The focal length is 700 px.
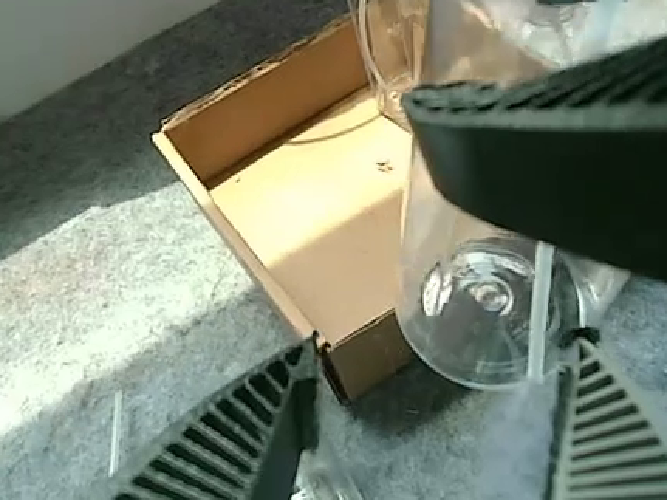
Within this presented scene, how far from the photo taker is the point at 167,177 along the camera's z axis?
1.180 feet

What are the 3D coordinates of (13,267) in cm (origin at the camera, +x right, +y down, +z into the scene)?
(-15.8, 0.8, 34.6)

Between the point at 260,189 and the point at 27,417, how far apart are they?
14.1 cm

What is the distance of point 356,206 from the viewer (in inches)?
12.37

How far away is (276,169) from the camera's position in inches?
13.40

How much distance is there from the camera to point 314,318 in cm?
28.4

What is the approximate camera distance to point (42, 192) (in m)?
0.376

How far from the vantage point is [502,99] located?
0.072 m

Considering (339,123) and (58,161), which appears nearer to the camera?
(339,123)

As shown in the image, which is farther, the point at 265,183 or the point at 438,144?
the point at 265,183

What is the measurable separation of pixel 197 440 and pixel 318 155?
24.7cm

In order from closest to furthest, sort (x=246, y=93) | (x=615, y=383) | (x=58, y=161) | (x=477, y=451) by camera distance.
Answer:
(x=615, y=383), (x=477, y=451), (x=246, y=93), (x=58, y=161)

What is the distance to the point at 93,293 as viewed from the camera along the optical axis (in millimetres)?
323

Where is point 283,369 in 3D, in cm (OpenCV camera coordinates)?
(-0.9, 2.1, 12.6)

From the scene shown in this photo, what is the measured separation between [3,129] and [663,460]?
41.9cm

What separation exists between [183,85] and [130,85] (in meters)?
0.036

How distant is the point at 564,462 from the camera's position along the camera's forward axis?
9.4cm

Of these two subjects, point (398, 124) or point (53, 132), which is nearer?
point (398, 124)

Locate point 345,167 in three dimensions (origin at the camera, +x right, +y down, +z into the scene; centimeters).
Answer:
(0.6, -3.9, 33.0)

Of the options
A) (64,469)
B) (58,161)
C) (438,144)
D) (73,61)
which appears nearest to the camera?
(438,144)

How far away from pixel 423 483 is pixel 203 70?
27.4cm

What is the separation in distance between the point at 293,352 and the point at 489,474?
0.424ft

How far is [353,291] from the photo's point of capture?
0.287 metres
